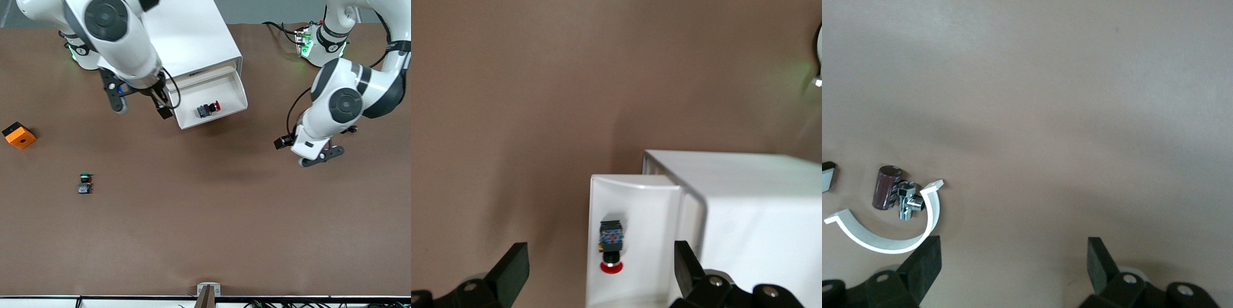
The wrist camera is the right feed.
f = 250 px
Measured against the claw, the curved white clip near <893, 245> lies left.
